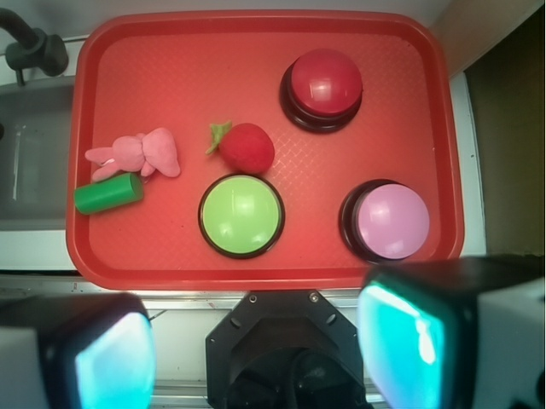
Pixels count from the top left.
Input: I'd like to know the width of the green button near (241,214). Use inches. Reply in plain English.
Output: Width-wise, the green button near (241,214) comes in at 3 inches.
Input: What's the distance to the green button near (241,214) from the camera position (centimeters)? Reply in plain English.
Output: The green button near (241,214) sits 26 centimeters from the camera.
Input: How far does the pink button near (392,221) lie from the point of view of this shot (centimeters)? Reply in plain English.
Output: The z-distance from the camera to the pink button near (392,221) is 26 centimeters.
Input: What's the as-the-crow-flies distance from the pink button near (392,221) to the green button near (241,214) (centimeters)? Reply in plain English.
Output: The segment joining the pink button near (392,221) and the green button near (241,214) has a length of 14 centimeters.
